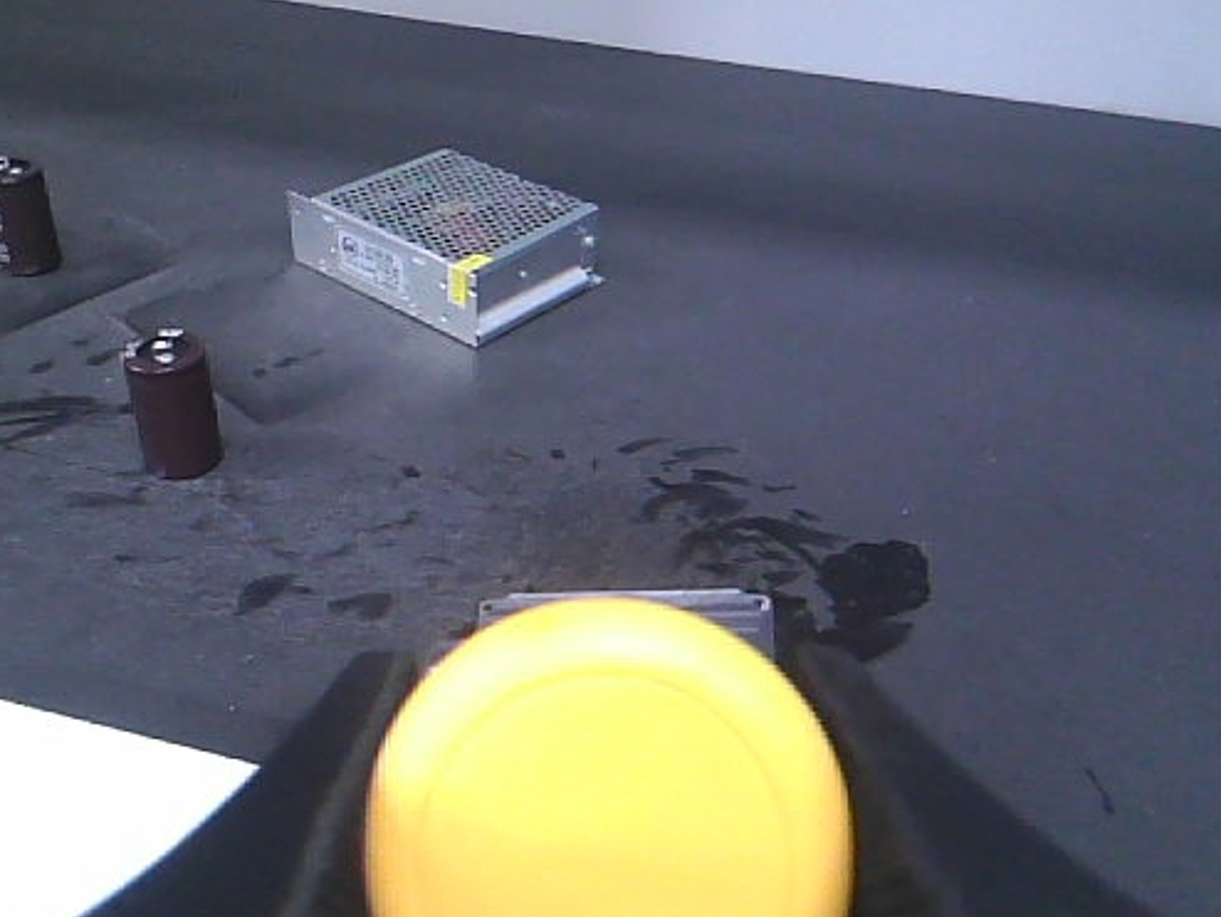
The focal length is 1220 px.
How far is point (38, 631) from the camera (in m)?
0.404
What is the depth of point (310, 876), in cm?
7.9
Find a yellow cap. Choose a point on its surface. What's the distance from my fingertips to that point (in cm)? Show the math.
Where the fingertips would meet: pixel (600, 740), depth ≈ 12.0 cm
Yellow cap: pixel (609, 834), depth ≈ 9.1 cm
Ahead = object depth − fingertip depth = 9.1 − 12.0 = -2.9 cm
Right of the fingertips ≈ 0.1 cm
Down from the fingertips ≈ 0.0 cm
Straight-line distance = √(ahead² + right² + down²) = √((-2.9)² + 0.1² + 0.0²) = 2.9 cm
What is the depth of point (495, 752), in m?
0.092
